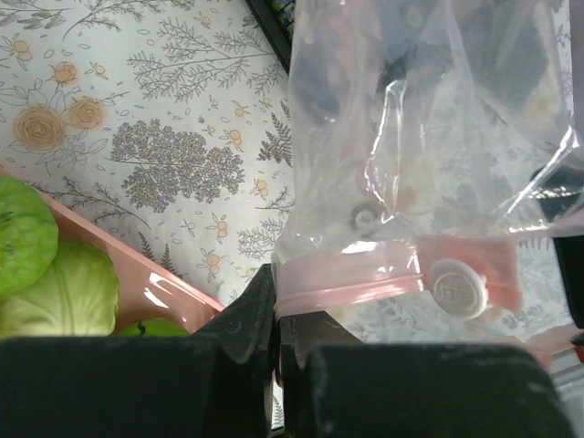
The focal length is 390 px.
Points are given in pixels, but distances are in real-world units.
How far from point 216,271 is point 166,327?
0.287ft

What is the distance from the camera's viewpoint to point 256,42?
0.419 meters

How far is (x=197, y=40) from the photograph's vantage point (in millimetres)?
395

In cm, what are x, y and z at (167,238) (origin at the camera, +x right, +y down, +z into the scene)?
(-12.4, 1.9, 38.6)

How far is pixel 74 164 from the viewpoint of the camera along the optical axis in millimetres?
353

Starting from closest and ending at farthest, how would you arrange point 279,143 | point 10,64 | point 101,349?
1. point 101,349
2. point 10,64
3. point 279,143

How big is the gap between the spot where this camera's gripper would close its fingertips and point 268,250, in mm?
278

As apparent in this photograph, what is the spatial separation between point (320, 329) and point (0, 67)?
38.9 centimetres

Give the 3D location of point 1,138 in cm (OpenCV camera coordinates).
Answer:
(-25.2, -7.0, 33.1)

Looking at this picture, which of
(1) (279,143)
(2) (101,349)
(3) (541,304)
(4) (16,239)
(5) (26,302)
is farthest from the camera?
(3) (541,304)

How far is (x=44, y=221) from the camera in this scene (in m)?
0.243

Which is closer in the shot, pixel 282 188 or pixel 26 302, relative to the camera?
pixel 26 302

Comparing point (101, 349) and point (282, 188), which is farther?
point (282, 188)

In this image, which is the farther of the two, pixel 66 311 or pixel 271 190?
pixel 271 190

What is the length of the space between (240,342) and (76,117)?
1.166 feet

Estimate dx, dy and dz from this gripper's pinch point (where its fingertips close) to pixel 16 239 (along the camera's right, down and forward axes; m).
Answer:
(-0.158, -0.008, 0.078)

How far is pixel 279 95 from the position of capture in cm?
42.9

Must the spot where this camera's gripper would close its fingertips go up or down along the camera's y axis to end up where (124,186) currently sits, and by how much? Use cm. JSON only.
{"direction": "up", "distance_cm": 5.1}

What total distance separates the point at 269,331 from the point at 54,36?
384 mm

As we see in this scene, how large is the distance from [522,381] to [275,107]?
0.420 m

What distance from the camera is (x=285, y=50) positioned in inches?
15.86

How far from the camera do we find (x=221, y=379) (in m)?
0.040

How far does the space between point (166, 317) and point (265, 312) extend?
1.047 ft

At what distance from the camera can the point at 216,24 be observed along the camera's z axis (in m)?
0.402

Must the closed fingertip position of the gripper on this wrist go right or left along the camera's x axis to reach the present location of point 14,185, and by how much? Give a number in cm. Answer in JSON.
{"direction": "left", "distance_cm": 16.6}

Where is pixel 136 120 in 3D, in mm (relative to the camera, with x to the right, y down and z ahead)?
(-150, -94, 374)

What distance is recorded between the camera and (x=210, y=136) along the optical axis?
1.316 ft
